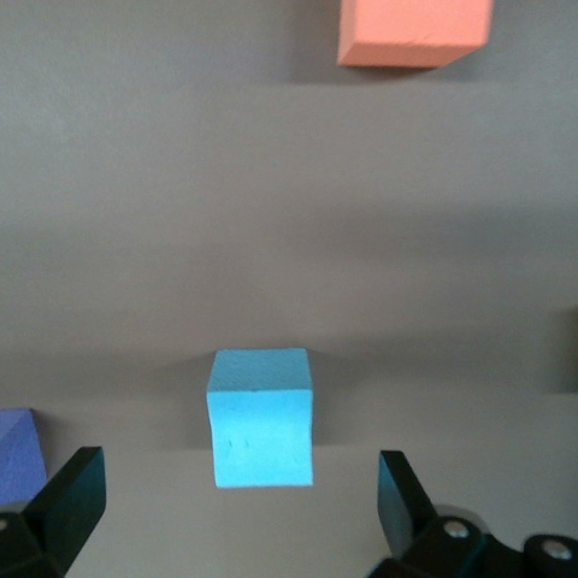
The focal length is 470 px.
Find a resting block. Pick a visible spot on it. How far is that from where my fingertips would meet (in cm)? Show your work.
Where the fingertips would meet: at (245, 460), depth: about 16.4 cm
Resting block: at (261, 388), depth: about 26.1 cm
Ahead = object depth - fingertip depth = 26.1 - 16.4 = 9.7 cm
Right of the fingertips: about 0.3 cm
Down from the fingertips: about -0.5 cm
Straight-line distance = sqrt(ahead^2 + right^2 + down^2) = sqrt(9.7^2 + 0.3^2 + (-0.5)^2) = 9.7 cm
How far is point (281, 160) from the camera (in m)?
0.277
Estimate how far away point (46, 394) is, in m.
0.321
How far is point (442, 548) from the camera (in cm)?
9.8
